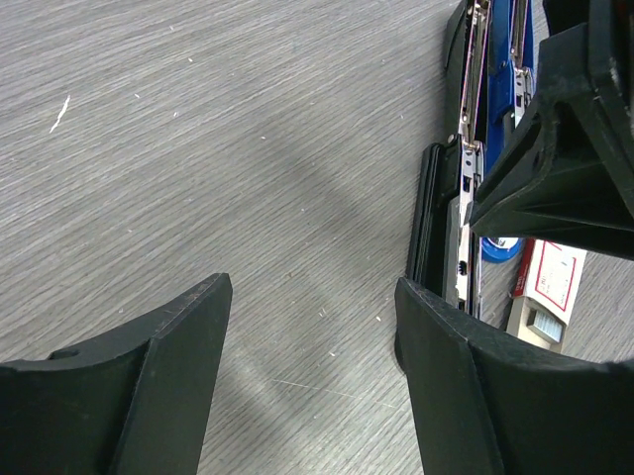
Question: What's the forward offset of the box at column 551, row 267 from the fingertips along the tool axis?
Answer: 2.5 in more.

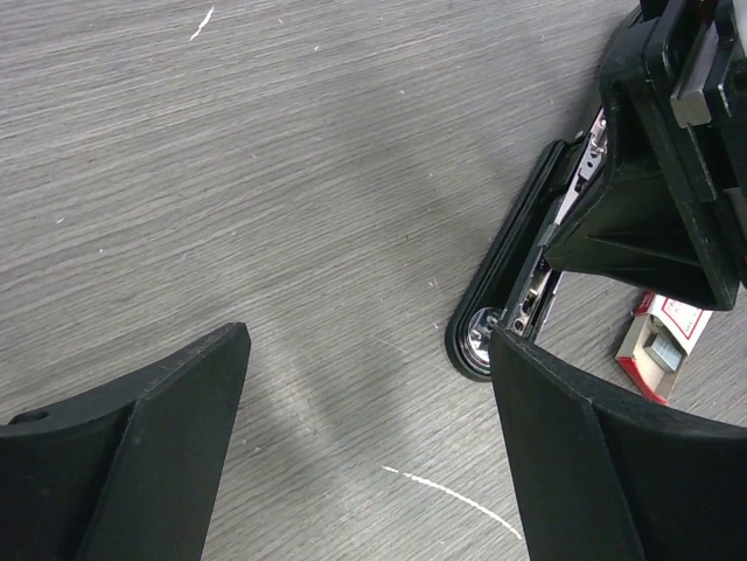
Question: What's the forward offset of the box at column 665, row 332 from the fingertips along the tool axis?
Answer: 2.5 in more.

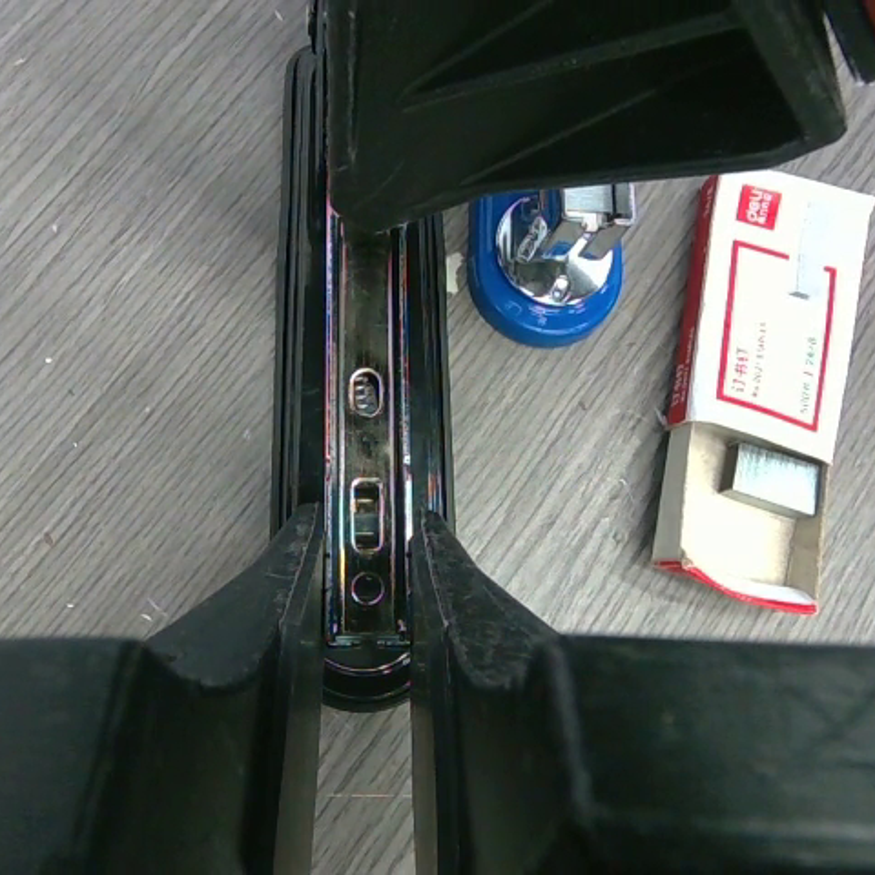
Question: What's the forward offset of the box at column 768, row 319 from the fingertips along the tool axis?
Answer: 1.8 in more.

